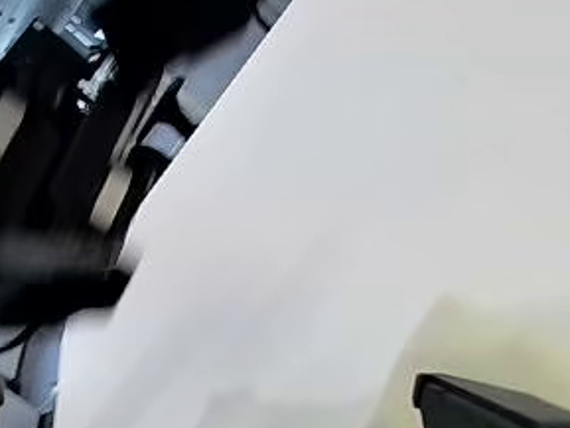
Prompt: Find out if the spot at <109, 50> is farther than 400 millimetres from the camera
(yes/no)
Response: no

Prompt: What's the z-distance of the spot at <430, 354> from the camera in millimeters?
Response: 215 millimetres

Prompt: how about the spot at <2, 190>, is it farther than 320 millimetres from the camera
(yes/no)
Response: no

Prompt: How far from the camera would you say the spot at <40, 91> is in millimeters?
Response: 203 millimetres

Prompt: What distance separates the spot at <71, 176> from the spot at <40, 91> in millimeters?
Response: 29 millimetres

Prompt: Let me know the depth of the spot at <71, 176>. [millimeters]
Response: 200 millimetres

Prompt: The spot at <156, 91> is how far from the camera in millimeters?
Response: 226 millimetres

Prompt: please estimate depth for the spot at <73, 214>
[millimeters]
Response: 196 millimetres

